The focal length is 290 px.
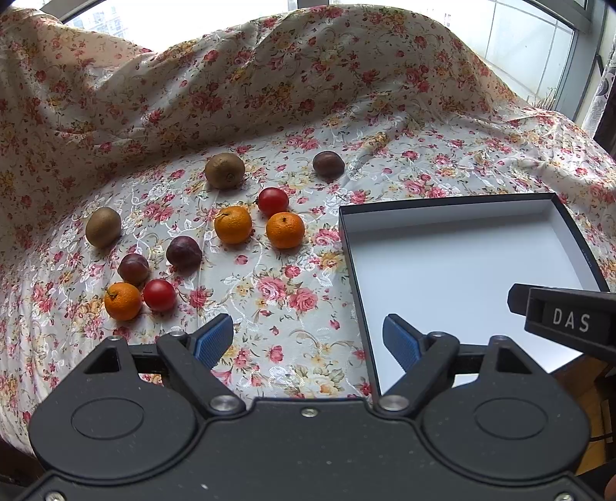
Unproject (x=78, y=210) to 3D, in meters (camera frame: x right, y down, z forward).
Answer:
(-0.417, -0.073, 0.387)

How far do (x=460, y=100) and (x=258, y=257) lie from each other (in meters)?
0.51

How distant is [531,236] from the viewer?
0.989 ft

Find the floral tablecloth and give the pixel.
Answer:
(292, 339)

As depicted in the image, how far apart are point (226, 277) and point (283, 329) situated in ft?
0.28

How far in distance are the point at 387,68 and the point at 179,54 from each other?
1.151 feet

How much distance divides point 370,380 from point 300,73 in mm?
435

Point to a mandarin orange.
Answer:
[233, 224]

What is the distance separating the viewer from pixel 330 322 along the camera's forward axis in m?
0.26

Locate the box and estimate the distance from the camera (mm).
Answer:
(454, 270), 282 mm

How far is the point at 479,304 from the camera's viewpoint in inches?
10.15

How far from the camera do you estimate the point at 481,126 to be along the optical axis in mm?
452

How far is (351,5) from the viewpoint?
1.144 ft

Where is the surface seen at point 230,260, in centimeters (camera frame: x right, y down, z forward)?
(-8.7, 1.0, 30.5)

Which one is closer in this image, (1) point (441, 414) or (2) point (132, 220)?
(1) point (441, 414)

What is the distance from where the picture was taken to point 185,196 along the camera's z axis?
37.4cm

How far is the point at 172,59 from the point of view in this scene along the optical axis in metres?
0.36

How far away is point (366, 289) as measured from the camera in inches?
10.88

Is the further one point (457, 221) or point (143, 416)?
point (457, 221)
